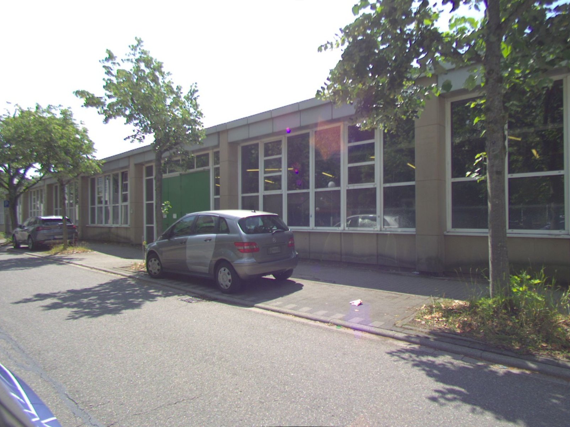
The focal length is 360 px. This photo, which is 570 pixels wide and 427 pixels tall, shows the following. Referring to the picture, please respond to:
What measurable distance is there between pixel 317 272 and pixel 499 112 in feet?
19.8

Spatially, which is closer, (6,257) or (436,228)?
(436,228)

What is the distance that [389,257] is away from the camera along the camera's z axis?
9012 mm

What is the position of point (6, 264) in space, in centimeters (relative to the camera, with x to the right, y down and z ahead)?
(-1003, 178, 1338)

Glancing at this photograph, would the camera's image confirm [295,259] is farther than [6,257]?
No

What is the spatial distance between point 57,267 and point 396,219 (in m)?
11.0

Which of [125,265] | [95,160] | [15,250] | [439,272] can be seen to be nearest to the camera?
[439,272]

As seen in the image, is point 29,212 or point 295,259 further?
point 29,212

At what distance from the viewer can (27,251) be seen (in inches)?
731

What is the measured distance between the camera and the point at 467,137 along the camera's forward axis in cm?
996

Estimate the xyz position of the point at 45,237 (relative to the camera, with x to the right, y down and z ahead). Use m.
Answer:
(-11.43, 1.10, 17.57)

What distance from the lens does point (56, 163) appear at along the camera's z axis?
55.8ft

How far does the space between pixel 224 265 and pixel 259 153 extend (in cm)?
649

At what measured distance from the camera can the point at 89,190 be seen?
23916 millimetres

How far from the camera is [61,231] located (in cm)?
1805

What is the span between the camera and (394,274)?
8.79 meters

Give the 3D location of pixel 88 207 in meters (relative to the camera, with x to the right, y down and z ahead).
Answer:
(-12.82, -0.35, 23.89)

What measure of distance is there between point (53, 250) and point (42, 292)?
12902mm

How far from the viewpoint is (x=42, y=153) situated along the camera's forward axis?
640 inches

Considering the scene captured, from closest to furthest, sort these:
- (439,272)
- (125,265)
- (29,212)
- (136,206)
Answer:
(439,272) → (125,265) → (136,206) → (29,212)

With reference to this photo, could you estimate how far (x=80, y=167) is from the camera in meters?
15.6

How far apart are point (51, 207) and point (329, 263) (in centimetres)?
2730

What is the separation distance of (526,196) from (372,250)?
376cm
